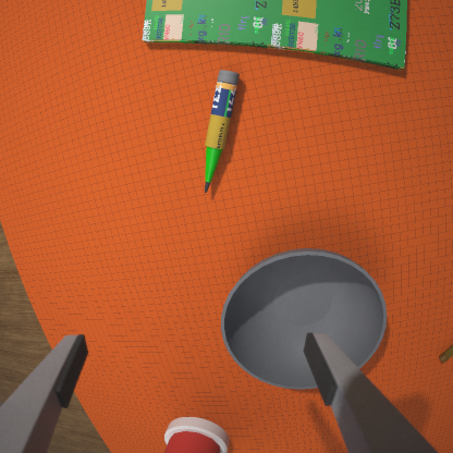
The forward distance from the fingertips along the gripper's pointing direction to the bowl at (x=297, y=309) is 7.4 in.
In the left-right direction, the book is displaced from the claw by 2.9 in right.
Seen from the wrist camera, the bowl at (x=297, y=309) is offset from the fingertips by 3.9 in right.
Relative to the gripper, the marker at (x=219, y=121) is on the right.
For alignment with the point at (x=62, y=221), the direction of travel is left.
